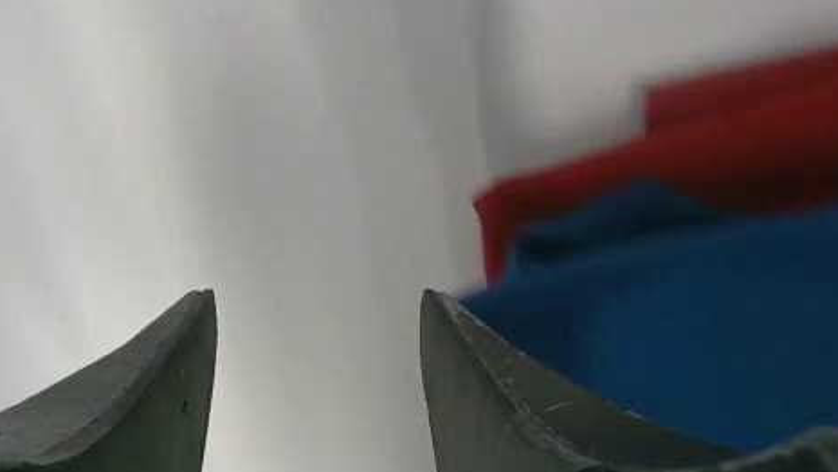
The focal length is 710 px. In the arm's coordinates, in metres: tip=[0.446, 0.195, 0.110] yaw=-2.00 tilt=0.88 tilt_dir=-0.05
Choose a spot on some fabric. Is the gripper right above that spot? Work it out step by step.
Fabric: pixel (801, 148)
Spot straight below the gripper: (430, 258)
Gap right in the image ~ 0.099 m
Gap up in the image ~ 0.034 m
Image right, in the arm's axes = (cos(yaw), sin(yaw)) = (cos(-2.00), sin(-2.00)) = (-0.416, -0.909)
Image up, in the arm's axes = (-sin(yaw), cos(yaw)) = (0.909, -0.416)
Move = gap right * image right + gap up * image up = 0.099 * (-0.416, -0.909) + 0.034 * (0.909, -0.416) = (-0.010, -0.104) m
New position = tip + move = (0.446, 0.195) + (-0.010, -0.104) = (0.436, 0.091) m
Length of the move = sqrt((-0.010)**2 + (-0.104)**2) = 0.104 m
Lined up (within 0.02 m)? 0.104 >= 0.02, so no
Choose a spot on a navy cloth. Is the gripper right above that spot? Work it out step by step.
Navy cloth: pixel (736, 328)
Spot straight below the gripper: (430, 258)
Gap right in the image ~ 0.086 m
Gap up in the image ~ -0.012 m
Image right, in the arm's axes = (cos(yaw), sin(yaw)) = (cos(-2.00), sin(-2.00)) = (-0.416, -0.909)
Image up, in the arm's axes = (-sin(yaw), cos(yaw)) = (0.909, -0.416)
Move = gap right * image right + gap up * image up = 0.086 * (-0.416, -0.909) + (-0.012) * (0.909, -0.416) = (-0.047, -0.073) m
New position = tip + move = (0.446, 0.195) + (-0.047, -0.073) = (0.399, 0.122) m
Length of the move = sqrt((-0.047)**2 + (-0.073)**2) = 0.087 m
Lined up (within 0.02 m)? 0.087 >= 0.02, so no
